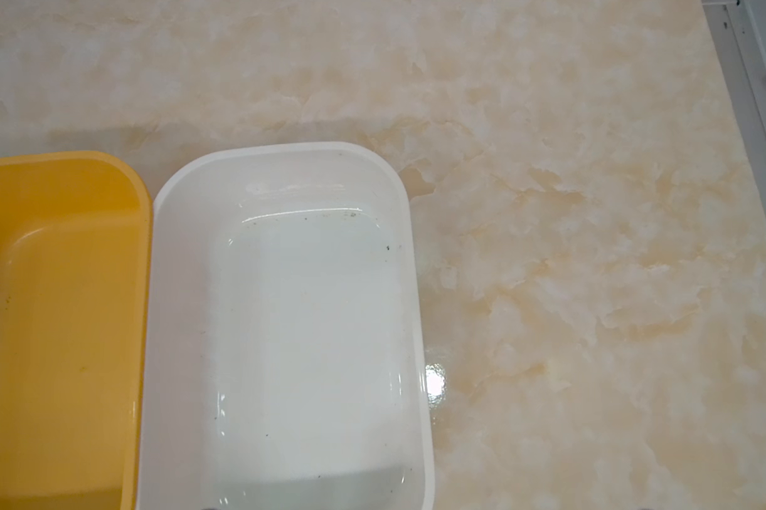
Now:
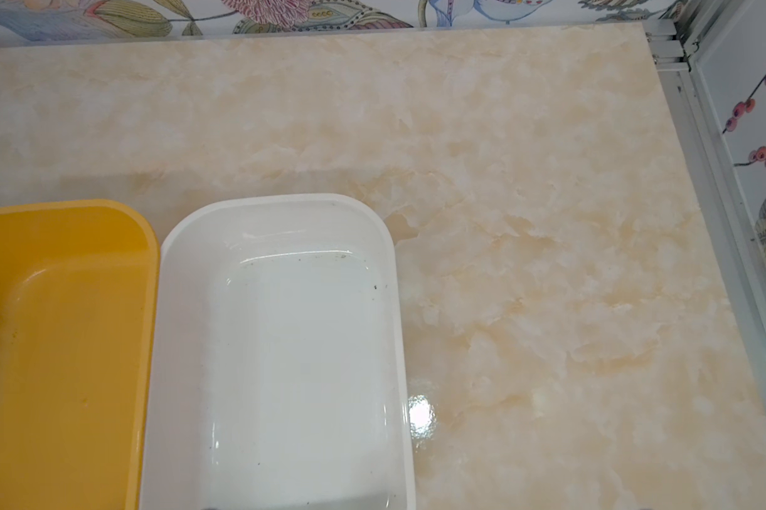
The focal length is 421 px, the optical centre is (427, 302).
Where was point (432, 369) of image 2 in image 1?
[450, 336]
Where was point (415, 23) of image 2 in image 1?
out of view
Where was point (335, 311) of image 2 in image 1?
[345, 274]
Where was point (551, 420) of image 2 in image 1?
[578, 390]
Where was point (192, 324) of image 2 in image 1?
[192, 288]
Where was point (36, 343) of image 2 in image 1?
[30, 308]
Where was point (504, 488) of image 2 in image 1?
[527, 462]
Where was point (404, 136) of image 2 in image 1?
[418, 81]
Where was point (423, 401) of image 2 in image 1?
[440, 370]
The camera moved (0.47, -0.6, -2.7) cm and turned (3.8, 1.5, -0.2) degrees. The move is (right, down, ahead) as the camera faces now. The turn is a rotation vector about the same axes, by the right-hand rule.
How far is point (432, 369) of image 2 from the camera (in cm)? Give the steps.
Same point in image 1: (450, 336)
Lens distortion: small
Corrected for the turn = (450, 336) rotated by (-3.8, -1.5, 0.2) degrees = (439, 364)
Shift in x = 439 - 432 = 7 px, too small to triangulate
Depth ≈ 34.1 cm
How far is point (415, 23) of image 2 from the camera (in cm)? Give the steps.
Same point in image 1: out of view, so can't triangulate
Depth ≈ 46.6 cm
